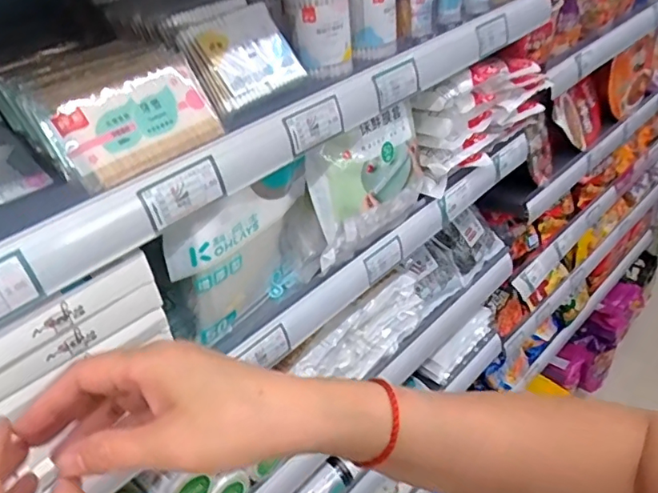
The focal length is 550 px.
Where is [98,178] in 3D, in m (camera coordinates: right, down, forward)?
(-0.154, -0.045, 0.364)

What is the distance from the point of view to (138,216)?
14.92 inches

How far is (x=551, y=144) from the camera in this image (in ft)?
4.017

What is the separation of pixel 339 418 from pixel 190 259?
22.1cm

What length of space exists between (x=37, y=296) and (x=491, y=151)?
652 millimetres

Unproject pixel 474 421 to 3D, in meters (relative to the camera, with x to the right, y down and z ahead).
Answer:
(0.077, 0.092, 0.289)

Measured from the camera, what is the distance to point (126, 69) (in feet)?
1.315

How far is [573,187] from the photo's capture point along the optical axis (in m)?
1.281

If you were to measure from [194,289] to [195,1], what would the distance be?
0.256 meters

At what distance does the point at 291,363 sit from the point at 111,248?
32.9cm

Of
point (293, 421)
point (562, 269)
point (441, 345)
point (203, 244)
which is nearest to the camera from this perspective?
point (293, 421)

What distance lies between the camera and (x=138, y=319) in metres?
0.418

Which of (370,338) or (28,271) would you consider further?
(370,338)

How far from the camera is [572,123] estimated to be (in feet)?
4.120

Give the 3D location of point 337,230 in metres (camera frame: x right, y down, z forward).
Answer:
(0.009, -0.016, 0.572)

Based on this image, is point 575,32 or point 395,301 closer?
point 395,301

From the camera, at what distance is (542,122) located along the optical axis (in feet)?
3.663

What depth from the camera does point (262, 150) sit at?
44.3 centimetres

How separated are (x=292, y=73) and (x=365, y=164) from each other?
0.127 m

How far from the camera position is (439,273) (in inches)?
35.93

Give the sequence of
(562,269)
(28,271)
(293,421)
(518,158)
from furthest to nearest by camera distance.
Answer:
1. (562,269)
2. (518,158)
3. (28,271)
4. (293,421)

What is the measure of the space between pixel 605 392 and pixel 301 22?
5.692ft
